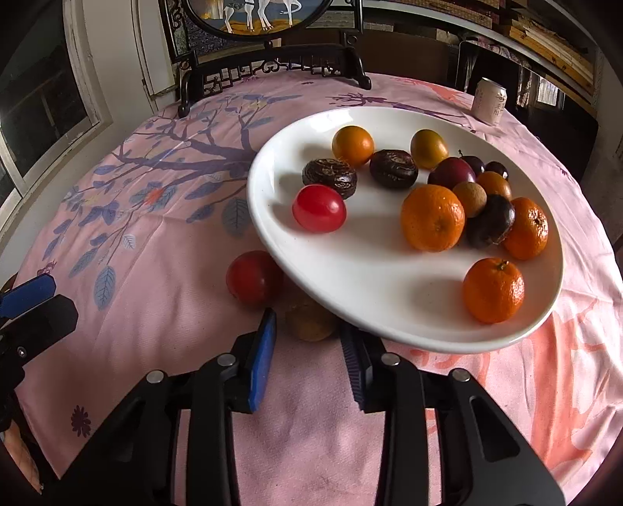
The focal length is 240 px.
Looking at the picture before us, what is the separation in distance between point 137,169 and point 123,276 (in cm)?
19.4

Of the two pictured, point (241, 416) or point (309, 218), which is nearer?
point (241, 416)

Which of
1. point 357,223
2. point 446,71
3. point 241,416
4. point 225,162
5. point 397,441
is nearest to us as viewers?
point 397,441

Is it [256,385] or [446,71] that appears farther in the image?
[446,71]

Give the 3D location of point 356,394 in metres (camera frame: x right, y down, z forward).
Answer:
(0.018, 0.053, 0.077)

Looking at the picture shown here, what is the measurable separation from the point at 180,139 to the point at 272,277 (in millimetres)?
304

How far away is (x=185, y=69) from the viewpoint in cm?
34.1

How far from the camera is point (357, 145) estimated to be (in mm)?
174

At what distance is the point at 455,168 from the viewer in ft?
0.462

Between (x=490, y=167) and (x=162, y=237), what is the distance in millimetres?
295

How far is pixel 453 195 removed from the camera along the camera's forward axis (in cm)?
11.7

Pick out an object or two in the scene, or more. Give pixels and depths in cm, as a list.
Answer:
- loose red tomato [253,278]: 11.9 cm
- small tan round fruit [310,323]: 10.9 cm

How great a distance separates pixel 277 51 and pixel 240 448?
576mm

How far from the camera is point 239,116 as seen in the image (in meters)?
0.309

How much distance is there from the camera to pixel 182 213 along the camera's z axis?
0.602 ft

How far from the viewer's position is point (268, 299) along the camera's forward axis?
12.2 centimetres

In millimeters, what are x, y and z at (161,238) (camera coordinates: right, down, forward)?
(-119, -13, 169)

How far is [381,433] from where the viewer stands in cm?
8.8
